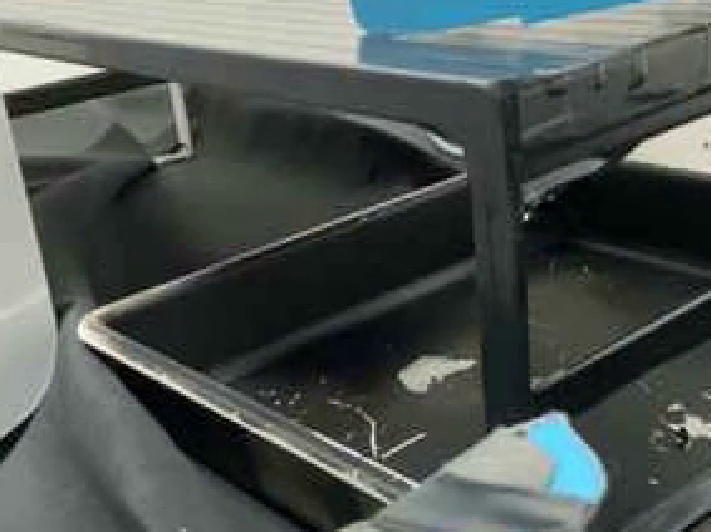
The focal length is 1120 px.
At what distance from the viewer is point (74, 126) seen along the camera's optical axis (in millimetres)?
847

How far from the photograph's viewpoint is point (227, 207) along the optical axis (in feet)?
2.252

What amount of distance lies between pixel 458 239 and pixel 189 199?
23.1cm

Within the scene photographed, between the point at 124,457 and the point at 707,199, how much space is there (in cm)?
29.2

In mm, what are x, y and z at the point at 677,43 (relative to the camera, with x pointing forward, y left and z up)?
(275, -78, 54)

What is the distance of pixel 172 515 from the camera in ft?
1.134

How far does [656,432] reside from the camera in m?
0.388

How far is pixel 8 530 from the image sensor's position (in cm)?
36.9

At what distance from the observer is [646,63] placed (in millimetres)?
269

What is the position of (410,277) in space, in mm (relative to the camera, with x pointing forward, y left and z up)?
(521, -26, -5)

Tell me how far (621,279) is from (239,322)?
180mm

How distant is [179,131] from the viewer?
0.838 m

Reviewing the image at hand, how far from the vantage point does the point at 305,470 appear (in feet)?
1.071

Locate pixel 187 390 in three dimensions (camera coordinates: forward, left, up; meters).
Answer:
(0.367, 0.055, -0.041)

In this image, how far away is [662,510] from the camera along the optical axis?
13.24 inches

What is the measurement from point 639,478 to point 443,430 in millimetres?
75
